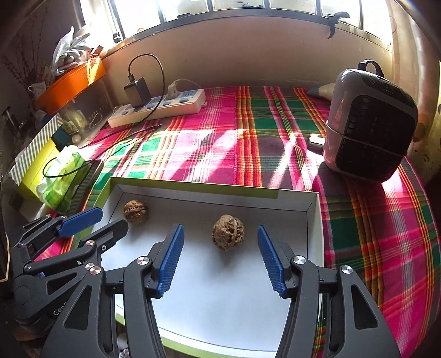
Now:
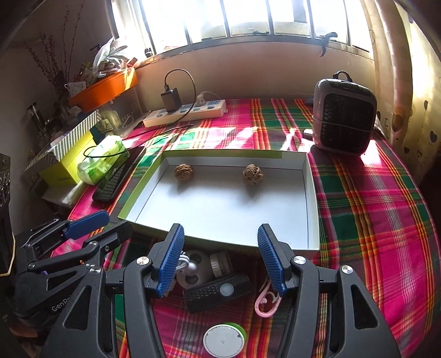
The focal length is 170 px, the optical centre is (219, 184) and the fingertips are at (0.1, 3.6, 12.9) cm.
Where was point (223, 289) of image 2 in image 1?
out of view
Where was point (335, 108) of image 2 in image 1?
[364, 118]
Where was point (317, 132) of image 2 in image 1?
[332, 148]
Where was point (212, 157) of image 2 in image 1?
[175, 190]
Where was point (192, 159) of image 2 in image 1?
[148, 190]
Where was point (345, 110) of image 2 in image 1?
[377, 122]
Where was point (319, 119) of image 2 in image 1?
[338, 131]
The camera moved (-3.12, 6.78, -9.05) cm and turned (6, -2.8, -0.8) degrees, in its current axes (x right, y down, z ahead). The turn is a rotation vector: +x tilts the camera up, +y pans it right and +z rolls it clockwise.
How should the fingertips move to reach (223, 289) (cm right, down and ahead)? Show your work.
Match in image 1: out of view, so can't triangulate
Depth by eye ~ 13.5 cm
Right of the camera ~ 0.4 cm
Down from the camera ~ 9.6 cm
Offset = (right, down, depth) - fingertips = (0.4, 9.6, 13.5) - (0.1, 3.6, 12.9) = (0.3, 6.0, 0.6) cm
Between the fingers? no
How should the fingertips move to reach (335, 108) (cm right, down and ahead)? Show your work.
Match in image 1: (364, 118)
Lens distortion: too large to triangulate
Depth by eye ~ 19.7 cm
Right of the camera ~ 17.9 cm
Down from the camera ~ -11.8 cm
Offset = (right, down, depth) - fingertips = (17.9, -11.8, 19.7) - (0.1, 3.6, 12.9) = (17.8, -15.4, 6.8) cm
Between the fingers? no
